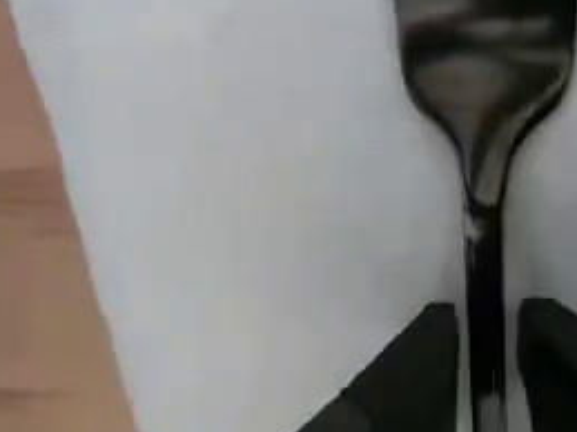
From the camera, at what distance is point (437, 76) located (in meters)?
0.096

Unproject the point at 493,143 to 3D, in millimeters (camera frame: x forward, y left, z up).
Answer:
(95, -28, 10)

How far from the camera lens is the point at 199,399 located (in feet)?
0.457

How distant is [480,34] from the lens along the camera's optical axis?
9.2 centimetres

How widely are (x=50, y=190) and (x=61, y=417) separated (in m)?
0.048

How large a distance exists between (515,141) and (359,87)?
0.080 feet

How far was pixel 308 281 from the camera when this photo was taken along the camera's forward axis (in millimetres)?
119

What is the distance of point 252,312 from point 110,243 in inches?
1.23

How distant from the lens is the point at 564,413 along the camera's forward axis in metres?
0.076

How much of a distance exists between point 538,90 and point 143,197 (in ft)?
0.239

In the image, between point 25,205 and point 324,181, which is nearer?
point 324,181

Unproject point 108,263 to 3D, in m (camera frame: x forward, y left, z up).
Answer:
(0.143, 0.033, -0.009)

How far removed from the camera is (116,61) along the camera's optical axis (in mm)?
129

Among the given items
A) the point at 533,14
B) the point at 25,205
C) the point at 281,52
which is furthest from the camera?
the point at 25,205

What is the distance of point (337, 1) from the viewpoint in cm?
10.4

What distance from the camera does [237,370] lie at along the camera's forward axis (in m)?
0.133

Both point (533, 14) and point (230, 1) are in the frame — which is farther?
point (230, 1)

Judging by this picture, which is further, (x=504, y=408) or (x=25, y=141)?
(x=25, y=141)

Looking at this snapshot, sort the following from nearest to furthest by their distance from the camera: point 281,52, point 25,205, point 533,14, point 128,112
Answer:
1. point 533,14
2. point 281,52
3. point 128,112
4. point 25,205

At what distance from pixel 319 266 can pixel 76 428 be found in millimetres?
72

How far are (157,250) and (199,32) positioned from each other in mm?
41

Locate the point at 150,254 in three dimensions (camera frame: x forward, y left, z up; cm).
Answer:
(13.7, 2.4, -0.7)

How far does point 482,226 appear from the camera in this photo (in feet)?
0.325
